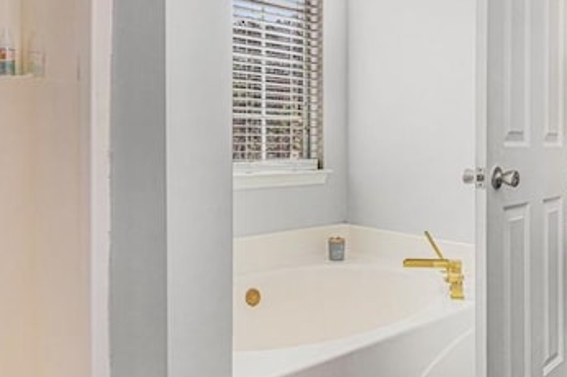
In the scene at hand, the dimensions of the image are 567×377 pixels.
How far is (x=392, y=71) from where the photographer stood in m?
2.65

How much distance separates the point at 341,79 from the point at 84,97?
200 cm

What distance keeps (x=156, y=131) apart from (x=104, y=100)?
4.2 inches

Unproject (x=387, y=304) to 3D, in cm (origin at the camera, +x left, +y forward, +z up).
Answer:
(-47, 248, -52)

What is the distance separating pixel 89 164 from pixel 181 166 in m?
0.17

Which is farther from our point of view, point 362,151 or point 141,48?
point 362,151

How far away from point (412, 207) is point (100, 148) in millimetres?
1884

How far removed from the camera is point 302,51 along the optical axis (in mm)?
2715

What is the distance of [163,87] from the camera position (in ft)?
3.14

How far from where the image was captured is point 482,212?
149cm

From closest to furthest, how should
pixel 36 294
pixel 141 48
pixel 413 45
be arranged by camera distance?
pixel 141 48, pixel 36 294, pixel 413 45

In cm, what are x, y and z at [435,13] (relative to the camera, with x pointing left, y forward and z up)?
(-70, 245, 80)

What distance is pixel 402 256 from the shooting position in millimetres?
2639

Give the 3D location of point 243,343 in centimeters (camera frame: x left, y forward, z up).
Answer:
(17, 234, -65)

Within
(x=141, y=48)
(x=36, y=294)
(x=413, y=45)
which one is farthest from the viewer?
(x=413, y=45)

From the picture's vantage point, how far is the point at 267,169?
2.60 meters

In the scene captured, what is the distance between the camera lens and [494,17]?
58.6 inches

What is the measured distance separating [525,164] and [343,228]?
1.29 meters

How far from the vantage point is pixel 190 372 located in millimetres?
1016

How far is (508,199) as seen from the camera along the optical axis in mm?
1590

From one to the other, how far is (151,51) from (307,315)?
1.81 m

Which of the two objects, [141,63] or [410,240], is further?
[410,240]

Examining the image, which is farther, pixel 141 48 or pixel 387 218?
pixel 387 218
